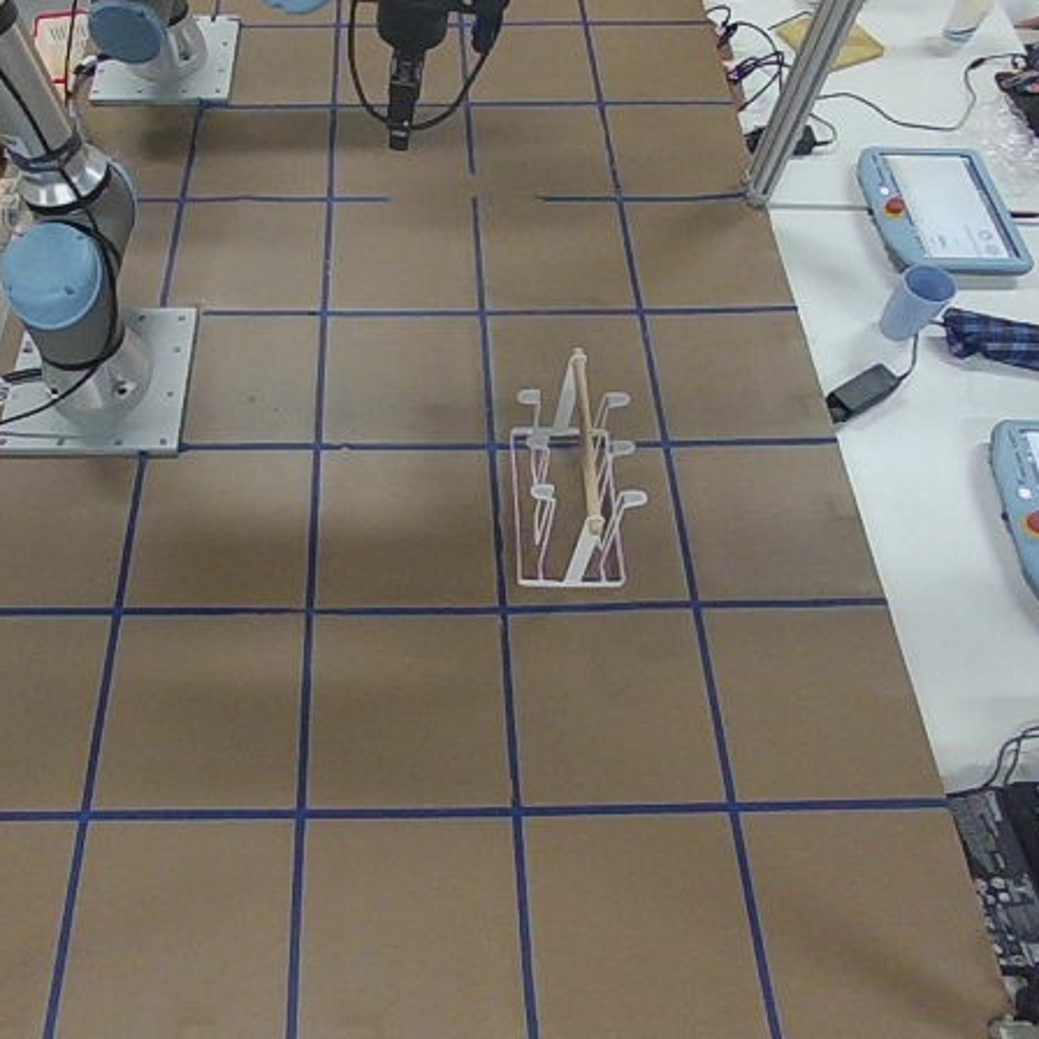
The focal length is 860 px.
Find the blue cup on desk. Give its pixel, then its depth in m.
(921, 293), 1.303 m
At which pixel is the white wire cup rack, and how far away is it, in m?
(567, 504), 1.126 m
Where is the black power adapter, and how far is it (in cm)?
(877, 379), 130.1 cm
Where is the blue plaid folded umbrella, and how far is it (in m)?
(975, 337), 1.325 m
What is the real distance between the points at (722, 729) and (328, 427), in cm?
62.9
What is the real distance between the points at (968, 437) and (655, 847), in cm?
80.9
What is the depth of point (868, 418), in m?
1.292
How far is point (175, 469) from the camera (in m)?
1.165
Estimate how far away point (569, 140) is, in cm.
149.2
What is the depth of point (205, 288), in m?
1.315
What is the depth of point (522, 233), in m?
1.381
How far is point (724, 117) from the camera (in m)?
1.514
